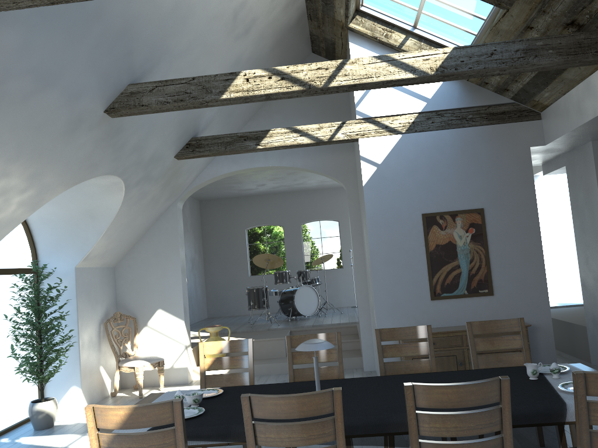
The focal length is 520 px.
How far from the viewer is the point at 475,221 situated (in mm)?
6220

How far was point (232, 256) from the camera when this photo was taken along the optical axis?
42.4 feet

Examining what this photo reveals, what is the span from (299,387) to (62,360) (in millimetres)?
3848

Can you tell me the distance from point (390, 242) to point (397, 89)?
191 cm

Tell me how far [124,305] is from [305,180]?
16.5 feet

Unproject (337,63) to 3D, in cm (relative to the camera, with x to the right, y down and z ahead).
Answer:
(34, -139, 450)

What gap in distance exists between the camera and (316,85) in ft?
14.8

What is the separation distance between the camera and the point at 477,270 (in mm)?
6179

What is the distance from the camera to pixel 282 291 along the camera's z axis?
1077 centimetres

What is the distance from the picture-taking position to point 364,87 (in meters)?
4.56

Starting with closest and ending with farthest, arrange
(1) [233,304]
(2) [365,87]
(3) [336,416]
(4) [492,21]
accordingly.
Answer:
(3) [336,416]
(2) [365,87]
(4) [492,21]
(1) [233,304]

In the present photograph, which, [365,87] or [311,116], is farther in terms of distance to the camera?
[311,116]

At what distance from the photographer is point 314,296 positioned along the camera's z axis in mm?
10564

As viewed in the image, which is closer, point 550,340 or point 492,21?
point 492,21

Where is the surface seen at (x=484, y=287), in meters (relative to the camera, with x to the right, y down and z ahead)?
(2.20, 0.76, 6.16)

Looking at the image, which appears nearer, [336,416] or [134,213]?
[336,416]

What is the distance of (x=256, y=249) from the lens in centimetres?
1300

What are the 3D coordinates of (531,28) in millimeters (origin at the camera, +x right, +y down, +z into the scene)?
(2133, -1791, 4747)

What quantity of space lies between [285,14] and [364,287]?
385cm

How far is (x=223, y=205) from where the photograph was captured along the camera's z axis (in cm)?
1305

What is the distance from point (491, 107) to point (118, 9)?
446cm

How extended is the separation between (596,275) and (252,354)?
14.9 feet

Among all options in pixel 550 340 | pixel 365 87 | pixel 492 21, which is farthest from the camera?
pixel 550 340
